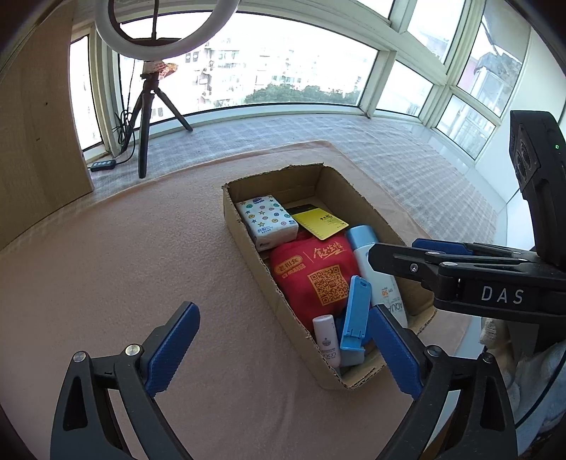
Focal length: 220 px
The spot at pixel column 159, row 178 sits 32 centimetres from the camera.
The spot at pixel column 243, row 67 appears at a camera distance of 43 centimetres.
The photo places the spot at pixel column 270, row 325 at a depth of 22 centimetres.
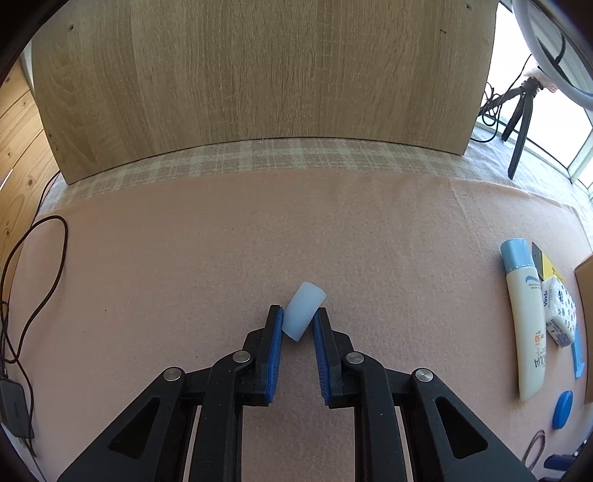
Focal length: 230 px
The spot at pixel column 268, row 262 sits 14 centimetres from the camera.
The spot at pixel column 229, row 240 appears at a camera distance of 14 centimetres.
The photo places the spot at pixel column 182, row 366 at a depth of 10 centimetres.
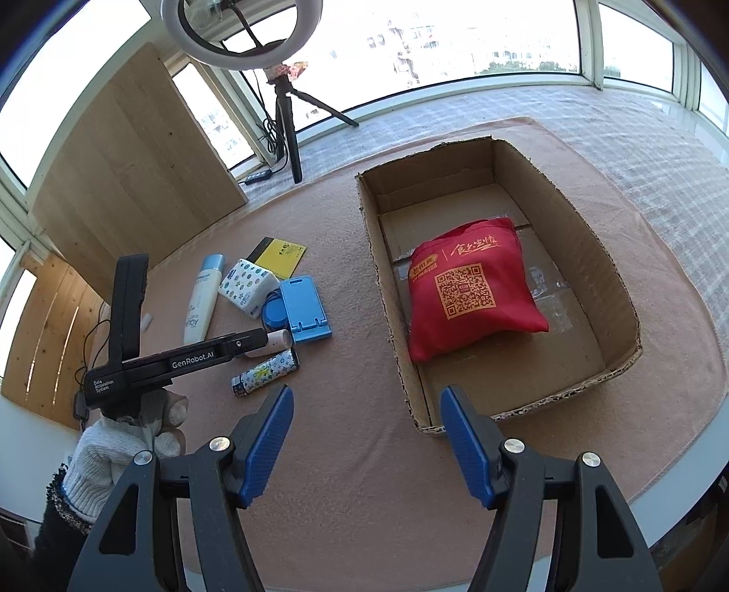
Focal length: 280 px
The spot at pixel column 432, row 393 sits 21 centimetres from the camera.
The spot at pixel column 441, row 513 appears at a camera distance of 16 centimetres.
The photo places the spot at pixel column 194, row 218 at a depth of 46 centimetres.
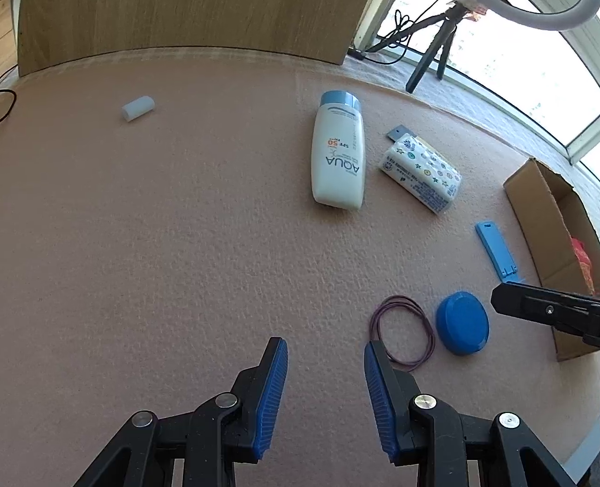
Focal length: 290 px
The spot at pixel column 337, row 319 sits 17 centimetres from the camera.
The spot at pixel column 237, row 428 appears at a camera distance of 7 centimetres.
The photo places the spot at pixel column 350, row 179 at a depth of 21 centimetres.
